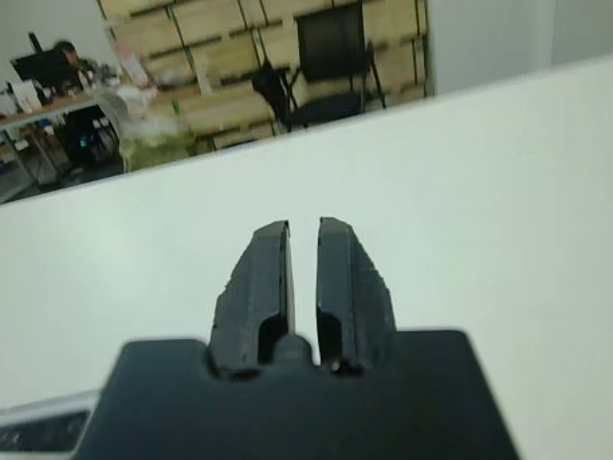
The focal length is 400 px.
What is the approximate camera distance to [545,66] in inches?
99.44

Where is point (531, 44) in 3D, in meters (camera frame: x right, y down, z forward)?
(1.381, -1.134, 2.478)

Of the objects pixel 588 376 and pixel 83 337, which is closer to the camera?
pixel 588 376

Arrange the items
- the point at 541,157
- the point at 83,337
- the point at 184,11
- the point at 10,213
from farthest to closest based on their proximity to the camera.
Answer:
1. the point at 184,11
2. the point at 10,213
3. the point at 541,157
4. the point at 83,337

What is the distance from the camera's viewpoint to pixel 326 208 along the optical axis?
413mm

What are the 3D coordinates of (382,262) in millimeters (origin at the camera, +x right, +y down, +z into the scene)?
(60, 25, 309)

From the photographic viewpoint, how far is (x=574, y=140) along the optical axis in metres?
0.418

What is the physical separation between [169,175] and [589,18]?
2.823 m

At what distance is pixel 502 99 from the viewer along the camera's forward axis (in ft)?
1.931

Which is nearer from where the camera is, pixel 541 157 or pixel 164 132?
pixel 541 157

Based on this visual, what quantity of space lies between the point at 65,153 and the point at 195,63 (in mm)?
1889

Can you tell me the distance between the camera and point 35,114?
129.29 inches

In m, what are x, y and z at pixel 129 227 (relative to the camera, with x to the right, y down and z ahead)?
(-0.223, -0.003, 0.501)

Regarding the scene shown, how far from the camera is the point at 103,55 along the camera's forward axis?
4.002 metres

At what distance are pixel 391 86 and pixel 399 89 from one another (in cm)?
5.9

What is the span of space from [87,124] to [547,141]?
4.212 metres

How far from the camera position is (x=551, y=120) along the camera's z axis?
478mm

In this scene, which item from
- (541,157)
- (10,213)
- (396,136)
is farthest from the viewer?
(10,213)

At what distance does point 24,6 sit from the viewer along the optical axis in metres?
3.872

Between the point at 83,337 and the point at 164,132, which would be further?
the point at 164,132

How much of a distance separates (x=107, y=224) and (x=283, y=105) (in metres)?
2.077

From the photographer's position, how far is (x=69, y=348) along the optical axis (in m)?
0.306

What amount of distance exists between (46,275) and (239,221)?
0.219 meters
